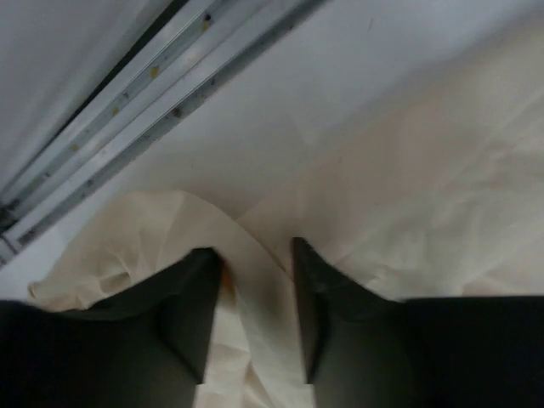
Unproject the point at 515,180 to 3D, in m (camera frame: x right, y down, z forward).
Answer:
(0.100, -0.012, 0.137)

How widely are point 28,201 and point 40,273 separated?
0.266ft

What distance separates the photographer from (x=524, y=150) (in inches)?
5.11

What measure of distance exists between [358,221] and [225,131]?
0.081 m

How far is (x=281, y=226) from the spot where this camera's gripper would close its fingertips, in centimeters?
1.6

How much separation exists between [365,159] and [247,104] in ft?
0.204

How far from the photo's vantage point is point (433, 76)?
0.131 metres

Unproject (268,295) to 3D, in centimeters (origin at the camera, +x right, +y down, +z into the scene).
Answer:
(-0.3, 3.8, 14.8)

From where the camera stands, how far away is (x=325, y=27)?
138mm

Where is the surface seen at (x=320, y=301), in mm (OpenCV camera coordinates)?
(11, 22, 79)

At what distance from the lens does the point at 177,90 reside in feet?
0.622

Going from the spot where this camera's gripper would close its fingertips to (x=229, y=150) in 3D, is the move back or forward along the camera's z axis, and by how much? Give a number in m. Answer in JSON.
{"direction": "forward", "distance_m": 0.025}

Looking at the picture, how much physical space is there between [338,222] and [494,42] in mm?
96

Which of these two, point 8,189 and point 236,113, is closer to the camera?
point 236,113

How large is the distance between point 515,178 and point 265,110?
11.2 cm

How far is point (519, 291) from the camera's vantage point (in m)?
0.154

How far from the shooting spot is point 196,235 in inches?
5.82

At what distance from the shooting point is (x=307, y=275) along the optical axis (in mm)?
98

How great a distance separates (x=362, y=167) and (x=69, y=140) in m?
0.244

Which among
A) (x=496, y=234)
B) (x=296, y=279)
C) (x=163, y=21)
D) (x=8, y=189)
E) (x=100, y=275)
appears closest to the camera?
(x=296, y=279)

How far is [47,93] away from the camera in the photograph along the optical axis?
24.0cm

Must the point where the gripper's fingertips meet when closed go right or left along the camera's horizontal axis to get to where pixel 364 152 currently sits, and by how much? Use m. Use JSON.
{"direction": "right", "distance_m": 0.047}

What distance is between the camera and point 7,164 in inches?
11.46

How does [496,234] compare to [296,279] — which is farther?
[496,234]

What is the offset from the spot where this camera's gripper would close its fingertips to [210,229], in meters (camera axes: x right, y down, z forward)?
(-0.023, -0.007, -0.001)

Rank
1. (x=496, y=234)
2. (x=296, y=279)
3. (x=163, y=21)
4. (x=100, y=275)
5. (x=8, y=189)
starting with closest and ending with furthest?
(x=296, y=279), (x=496, y=234), (x=100, y=275), (x=163, y=21), (x=8, y=189)

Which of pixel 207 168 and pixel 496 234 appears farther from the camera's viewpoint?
pixel 207 168
